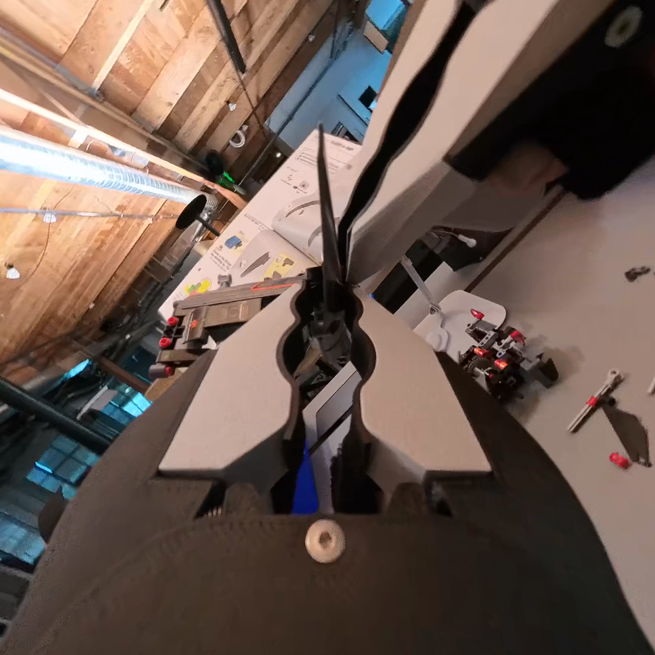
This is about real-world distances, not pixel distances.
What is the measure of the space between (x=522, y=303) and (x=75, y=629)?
18.50 inches

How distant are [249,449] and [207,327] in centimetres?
12.0

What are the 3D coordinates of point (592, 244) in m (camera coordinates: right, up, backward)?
(0.318, 0.100, -0.379)

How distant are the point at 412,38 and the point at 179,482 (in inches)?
6.00

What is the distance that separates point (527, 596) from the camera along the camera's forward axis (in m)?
0.04

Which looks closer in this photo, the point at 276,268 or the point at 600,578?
the point at 600,578

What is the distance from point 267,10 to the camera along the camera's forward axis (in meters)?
4.49

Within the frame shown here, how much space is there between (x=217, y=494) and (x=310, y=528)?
21 millimetres

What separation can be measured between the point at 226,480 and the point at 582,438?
30.2 cm

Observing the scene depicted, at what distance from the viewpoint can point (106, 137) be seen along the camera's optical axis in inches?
84.30

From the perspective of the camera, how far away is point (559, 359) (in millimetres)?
318

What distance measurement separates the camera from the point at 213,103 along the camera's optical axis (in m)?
4.91

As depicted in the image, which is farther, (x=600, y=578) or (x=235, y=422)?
(x=235, y=422)

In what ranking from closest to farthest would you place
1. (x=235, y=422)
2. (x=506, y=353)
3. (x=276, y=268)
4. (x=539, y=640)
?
(x=539, y=640), (x=235, y=422), (x=506, y=353), (x=276, y=268)

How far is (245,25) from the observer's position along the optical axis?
4.36 m

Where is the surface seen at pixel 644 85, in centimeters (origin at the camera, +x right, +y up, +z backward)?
(7.3, 5.6, -7.2)

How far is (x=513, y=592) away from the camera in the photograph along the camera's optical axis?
0.04m

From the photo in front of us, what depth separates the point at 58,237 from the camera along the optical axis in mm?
4190

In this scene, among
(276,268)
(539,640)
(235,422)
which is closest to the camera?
(539,640)

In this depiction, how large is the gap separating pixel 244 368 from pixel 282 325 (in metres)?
0.02

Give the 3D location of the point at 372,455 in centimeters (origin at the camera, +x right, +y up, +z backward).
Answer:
(1.0, -2.8, -7.0)

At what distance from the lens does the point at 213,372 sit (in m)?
0.09
